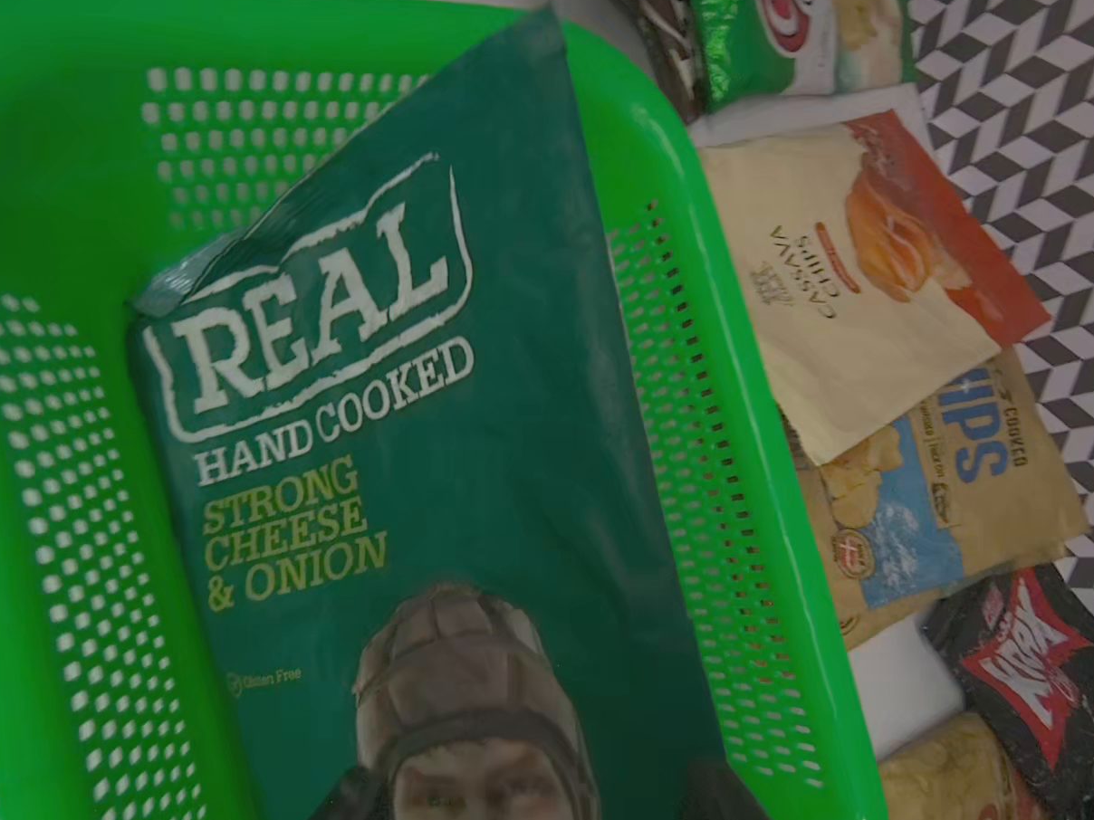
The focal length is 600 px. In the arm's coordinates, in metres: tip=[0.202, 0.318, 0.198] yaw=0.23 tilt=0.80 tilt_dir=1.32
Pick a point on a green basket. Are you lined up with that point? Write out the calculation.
Green basket: at (96, 121)
Where the gripper would land, going straight down: (313, 658)
Offset right in the picture ~ -0.089 m
Offset up in the picture ~ 0.156 m
Picture right, in the arm's axes = (cos(yaw), sin(yaw)) = (cos(0.23), sin(0.23)) = (0.974, 0.228)
Picture up, in the arm's axes = (-sin(yaw), cos(yaw)) = (-0.228, 0.974)
Move = offset right * picture right + offset up * picture up = -0.089 * (0.974, 0.228) + 0.156 * (-0.228, 0.974) = (-0.122, 0.132) m
New position = tip + move = (0.202, 0.318) + (-0.122, 0.132) = (0.080, 0.450) m
Distance to move = sqrt((-0.122)**2 + 0.132**2) = 0.180 m
Lined up (within 0.02 m)? 0.180 >= 0.02, so no
